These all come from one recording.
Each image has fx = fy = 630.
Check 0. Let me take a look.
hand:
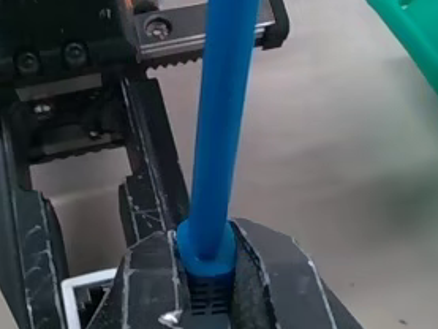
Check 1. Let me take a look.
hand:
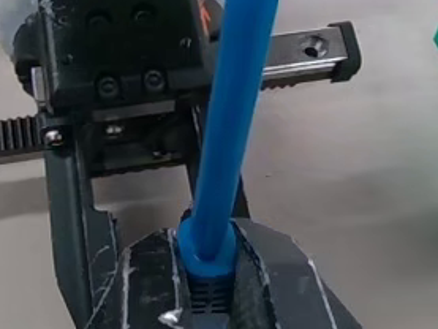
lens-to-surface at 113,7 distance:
5.1in
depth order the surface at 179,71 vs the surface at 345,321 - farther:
the surface at 179,71
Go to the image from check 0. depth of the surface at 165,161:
5.4in
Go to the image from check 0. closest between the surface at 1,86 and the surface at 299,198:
the surface at 1,86
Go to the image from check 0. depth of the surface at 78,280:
4.6in
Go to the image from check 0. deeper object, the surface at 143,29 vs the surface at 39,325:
the surface at 143,29
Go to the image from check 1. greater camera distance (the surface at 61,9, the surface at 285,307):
the surface at 61,9
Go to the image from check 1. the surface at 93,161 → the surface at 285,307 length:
3.3in
